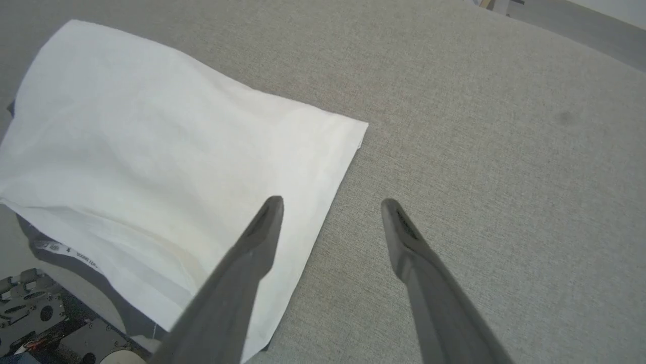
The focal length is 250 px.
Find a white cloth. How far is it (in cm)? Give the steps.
Location: (151, 150)
Endpoints: (120, 293), (209, 68)
Size in the image = sqrt((209 - 120)**2 + (293 - 68)**2) = 242 px
True size ~ 21.0 cm
Distance from the camera = focal length * true size / size in the image = 250 * 21.0 / 242 = 21.7 cm
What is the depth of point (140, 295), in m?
0.189
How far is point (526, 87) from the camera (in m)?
0.246
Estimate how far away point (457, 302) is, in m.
0.061
